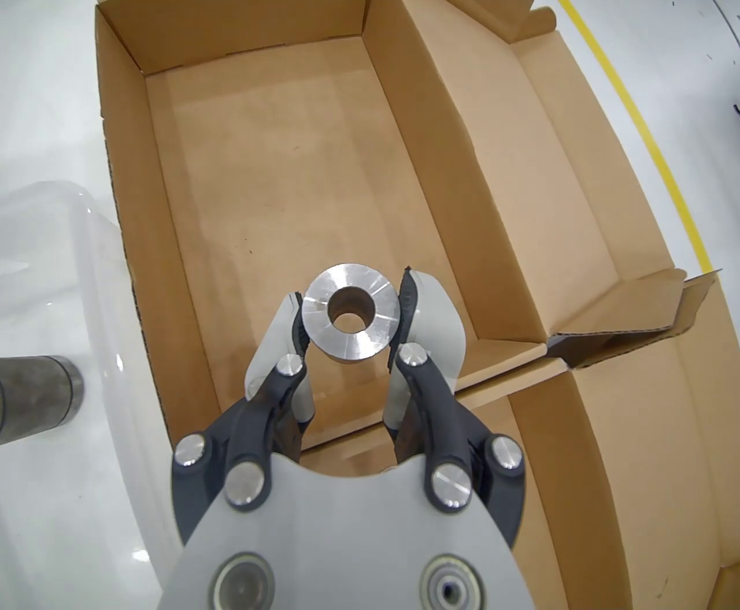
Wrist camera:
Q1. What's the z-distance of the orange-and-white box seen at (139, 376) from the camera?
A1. I don't see the orange-and-white box anywhere in the frame.

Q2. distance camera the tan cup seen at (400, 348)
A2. This photo doesn't show any tan cup.

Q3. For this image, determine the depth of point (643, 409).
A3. Around 17.9 cm.

